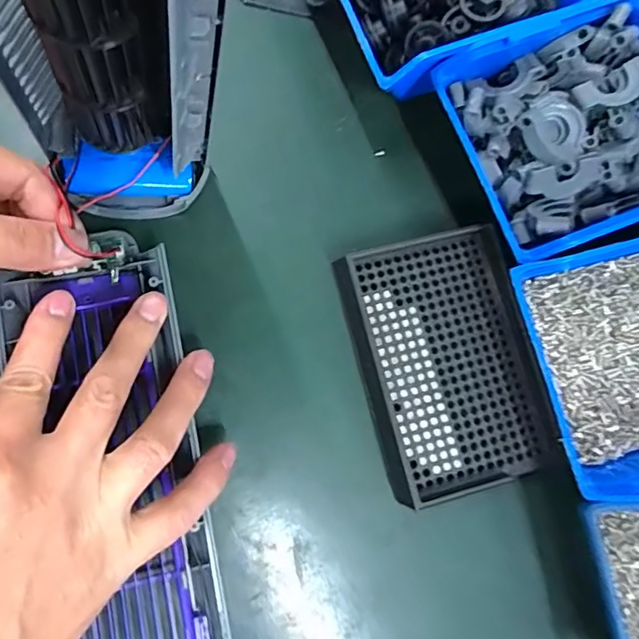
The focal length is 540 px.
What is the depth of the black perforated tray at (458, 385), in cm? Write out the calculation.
Edge pixels: (411, 240), (481, 489)
Real size ≈ 14.1 cm
Size in pixels = √((481 − 411)² + (489 − 240)²) = 259 px
Distance from the camera = focal length × real size / size in pixels = 540 × 14.1 / 259 = 29.4 cm
